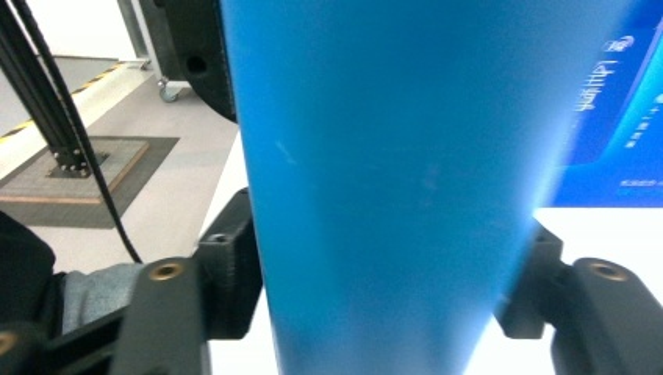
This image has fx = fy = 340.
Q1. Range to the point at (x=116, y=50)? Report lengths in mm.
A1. 2210 millimeters.

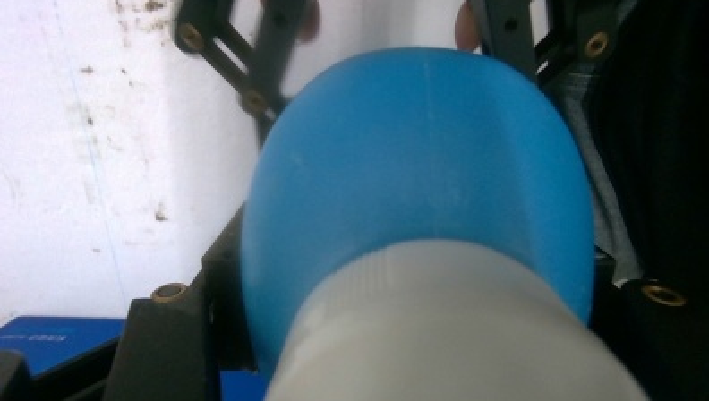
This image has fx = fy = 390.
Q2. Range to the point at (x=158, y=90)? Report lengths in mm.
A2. 248 millimeters.

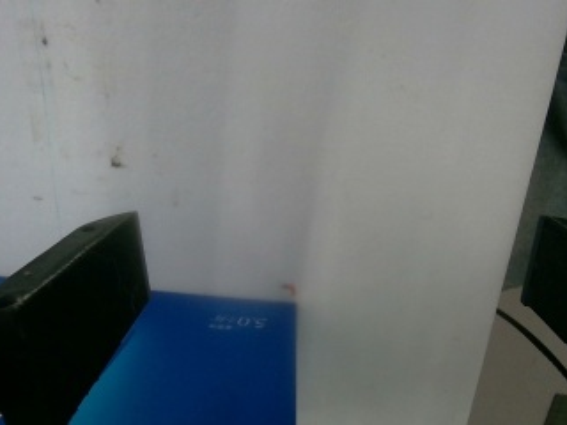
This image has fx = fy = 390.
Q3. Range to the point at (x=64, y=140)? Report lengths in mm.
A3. 238 millimeters.

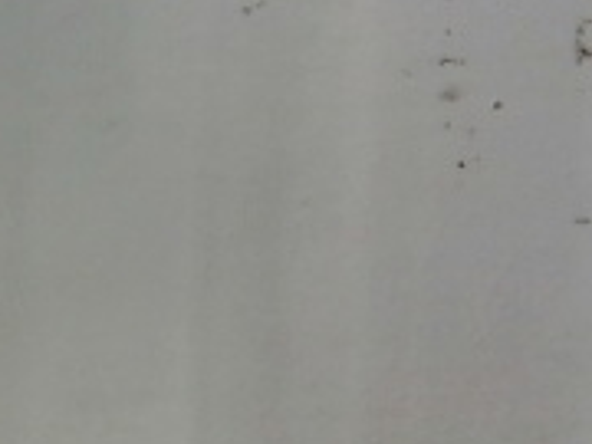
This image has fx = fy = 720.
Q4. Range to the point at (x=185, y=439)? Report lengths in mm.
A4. 222 millimeters.

